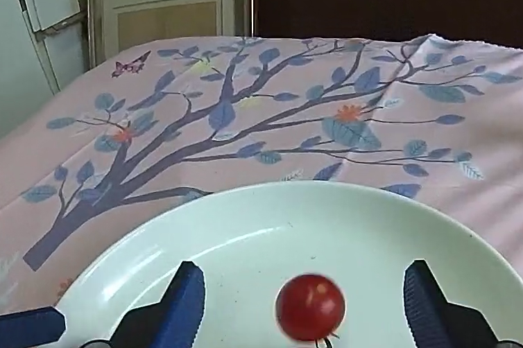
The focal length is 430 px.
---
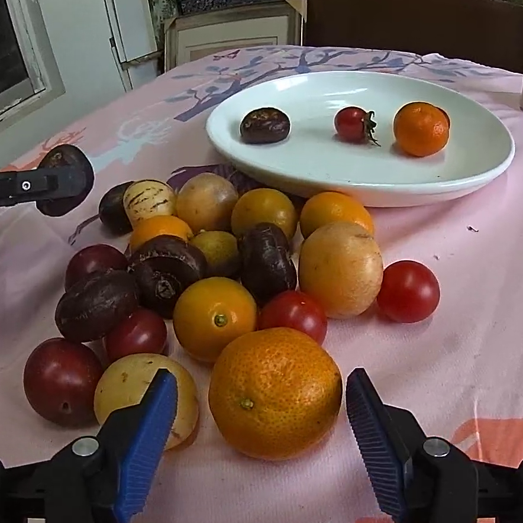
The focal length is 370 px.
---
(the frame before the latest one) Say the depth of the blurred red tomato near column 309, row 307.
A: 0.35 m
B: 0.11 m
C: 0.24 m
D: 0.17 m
D
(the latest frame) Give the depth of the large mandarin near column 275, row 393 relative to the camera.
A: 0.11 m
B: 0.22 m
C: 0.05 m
A
